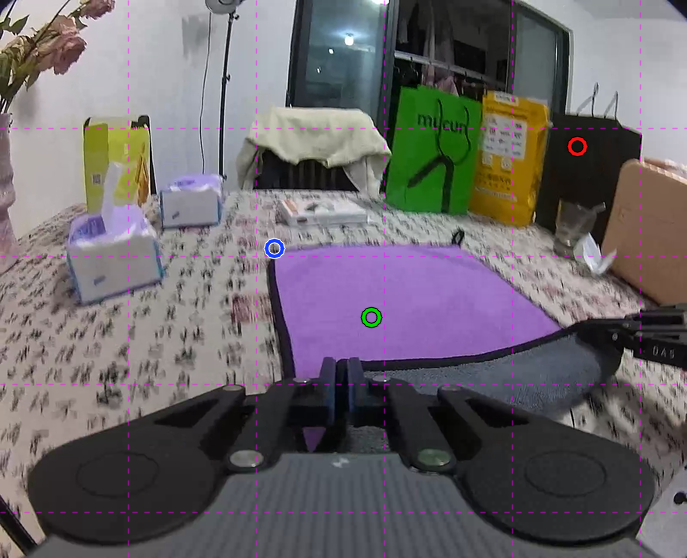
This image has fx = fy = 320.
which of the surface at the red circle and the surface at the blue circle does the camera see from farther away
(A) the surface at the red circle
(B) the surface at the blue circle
(A)
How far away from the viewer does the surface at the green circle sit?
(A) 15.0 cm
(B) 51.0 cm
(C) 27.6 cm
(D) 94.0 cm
(C)
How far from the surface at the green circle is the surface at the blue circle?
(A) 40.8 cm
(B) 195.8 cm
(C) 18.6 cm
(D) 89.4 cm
(C)
